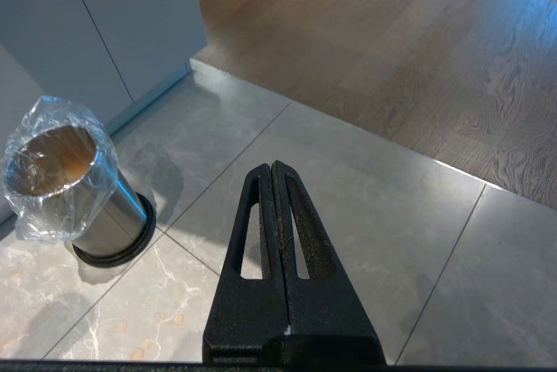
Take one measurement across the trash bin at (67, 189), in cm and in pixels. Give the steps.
Actual size ≈ 21.8 cm
Opposite edges: (17, 221), (116, 159)
Apparent size = √((116 − 17)² + (221 − 159)²) = 117 px
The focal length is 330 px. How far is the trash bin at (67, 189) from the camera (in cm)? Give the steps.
Distance = focal length × actual size ÷ apparent size = 330 × 21.8 ÷ 117 = 61.5 cm
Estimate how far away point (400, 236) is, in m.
0.78
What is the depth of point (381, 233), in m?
0.79
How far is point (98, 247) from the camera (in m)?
0.77
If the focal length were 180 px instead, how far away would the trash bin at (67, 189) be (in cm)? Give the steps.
Distance = focal length × actual size ÷ apparent size = 180 × 21.8 ÷ 117 = 33.5 cm
